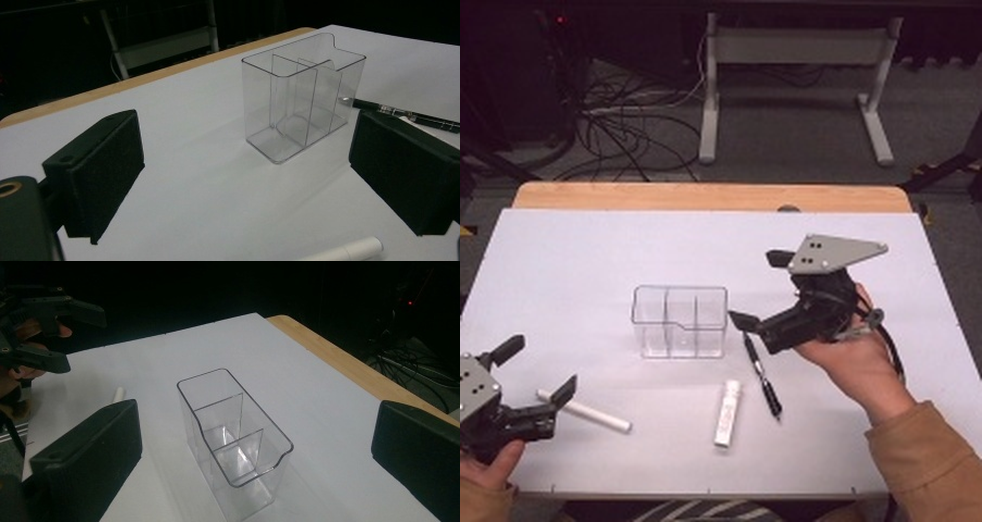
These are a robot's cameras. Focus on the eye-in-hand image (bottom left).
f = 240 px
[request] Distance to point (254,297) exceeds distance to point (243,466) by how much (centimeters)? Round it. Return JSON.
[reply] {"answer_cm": 89}
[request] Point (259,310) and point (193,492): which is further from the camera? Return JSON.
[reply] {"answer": "point (259,310)"}
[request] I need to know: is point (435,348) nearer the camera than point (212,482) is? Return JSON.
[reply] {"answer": false}
